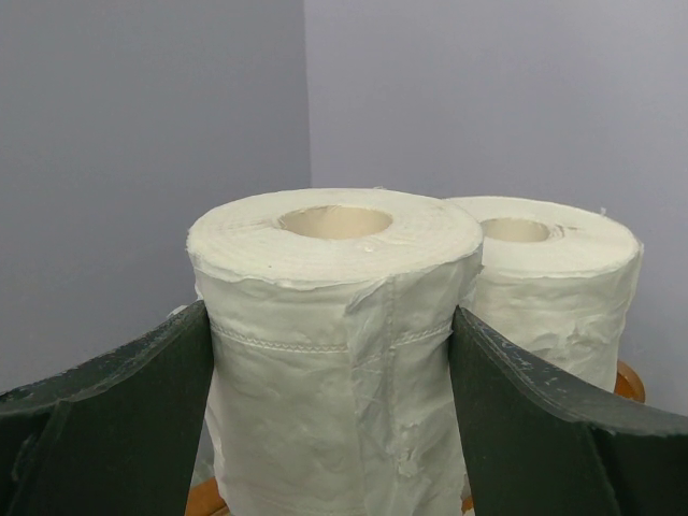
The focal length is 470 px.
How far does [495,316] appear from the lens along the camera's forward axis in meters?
0.194

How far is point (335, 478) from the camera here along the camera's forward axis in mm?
140

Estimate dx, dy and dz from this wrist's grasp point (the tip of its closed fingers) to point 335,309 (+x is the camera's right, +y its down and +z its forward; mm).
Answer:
(1, -6, -32)

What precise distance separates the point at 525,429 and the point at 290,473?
8.7cm

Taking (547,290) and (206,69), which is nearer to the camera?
(547,290)

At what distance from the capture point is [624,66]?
474 mm

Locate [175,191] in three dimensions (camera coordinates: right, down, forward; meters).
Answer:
(-0.178, -0.070, 0.495)

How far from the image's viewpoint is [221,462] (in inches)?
6.29

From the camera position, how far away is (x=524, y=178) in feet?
1.839

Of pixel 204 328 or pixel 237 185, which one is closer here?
pixel 204 328

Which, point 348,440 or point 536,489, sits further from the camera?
point 348,440

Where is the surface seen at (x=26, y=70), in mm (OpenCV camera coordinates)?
(-246, -145, 362)

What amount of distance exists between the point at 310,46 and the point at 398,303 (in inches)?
23.78

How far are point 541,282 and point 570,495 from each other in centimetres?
13.2

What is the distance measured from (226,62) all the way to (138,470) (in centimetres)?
52.0

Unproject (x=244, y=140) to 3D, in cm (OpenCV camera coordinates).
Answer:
(-12.1, -14.4, 57.1)

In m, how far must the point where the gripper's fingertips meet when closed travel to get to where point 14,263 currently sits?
0.343

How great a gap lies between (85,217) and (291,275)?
1.210 feet

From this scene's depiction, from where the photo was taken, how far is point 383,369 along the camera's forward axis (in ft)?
0.410

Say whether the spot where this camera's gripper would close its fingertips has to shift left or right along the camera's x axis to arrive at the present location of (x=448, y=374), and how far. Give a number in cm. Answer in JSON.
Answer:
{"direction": "right", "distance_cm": 3.5}

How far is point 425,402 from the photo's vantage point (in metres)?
0.138

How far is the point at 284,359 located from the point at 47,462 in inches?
2.64

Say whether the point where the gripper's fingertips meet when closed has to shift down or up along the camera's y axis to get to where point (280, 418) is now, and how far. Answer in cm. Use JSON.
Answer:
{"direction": "down", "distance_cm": 2.9}

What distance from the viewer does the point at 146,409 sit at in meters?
0.094

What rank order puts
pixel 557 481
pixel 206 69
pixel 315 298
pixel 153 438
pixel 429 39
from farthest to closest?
pixel 429 39 → pixel 206 69 → pixel 315 298 → pixel 153 438 → pixel 557 481

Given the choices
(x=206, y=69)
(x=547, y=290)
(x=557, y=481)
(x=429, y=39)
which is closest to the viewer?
(x=557, y=481)

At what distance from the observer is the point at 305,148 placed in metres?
0.681
